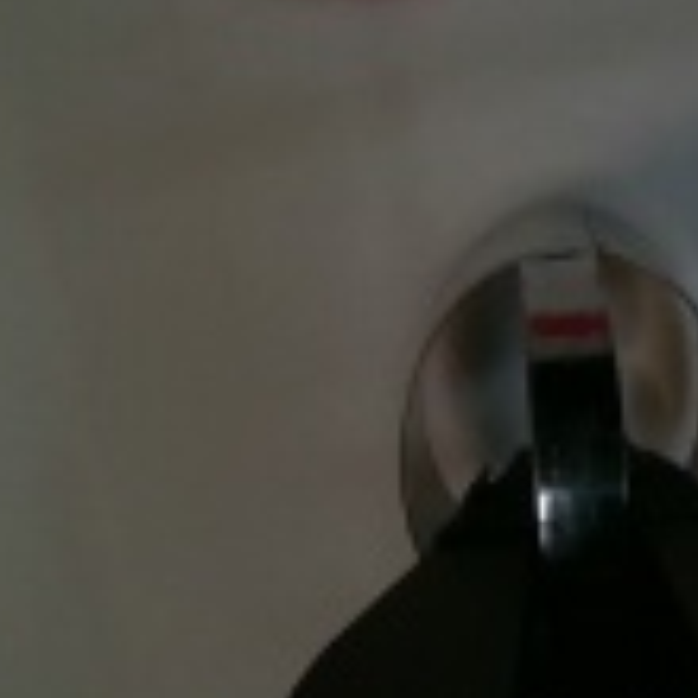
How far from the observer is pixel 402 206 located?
0.202 m

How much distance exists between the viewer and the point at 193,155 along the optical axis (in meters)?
0.208

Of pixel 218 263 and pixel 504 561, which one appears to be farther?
pixel 218 263

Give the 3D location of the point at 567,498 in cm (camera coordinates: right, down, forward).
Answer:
(2.4, 1.2, 10.4)

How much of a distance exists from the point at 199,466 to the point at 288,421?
0.021 metres

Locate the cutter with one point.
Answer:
(567,320)

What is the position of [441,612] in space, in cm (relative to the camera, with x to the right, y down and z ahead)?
(0.9, 1.9, 9.5)

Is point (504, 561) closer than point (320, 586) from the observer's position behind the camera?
Yes

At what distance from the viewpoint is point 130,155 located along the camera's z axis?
210mm

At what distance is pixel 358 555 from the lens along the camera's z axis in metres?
0.218

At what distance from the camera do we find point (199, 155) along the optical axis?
0.208m

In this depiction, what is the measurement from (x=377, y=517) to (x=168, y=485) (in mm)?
45

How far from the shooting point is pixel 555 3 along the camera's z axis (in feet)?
0.621

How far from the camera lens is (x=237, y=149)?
0.206 m

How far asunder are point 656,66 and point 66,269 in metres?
0.124

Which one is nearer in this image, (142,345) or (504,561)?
(504,561)

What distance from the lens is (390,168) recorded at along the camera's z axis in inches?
7.92

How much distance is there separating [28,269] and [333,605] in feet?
0.271
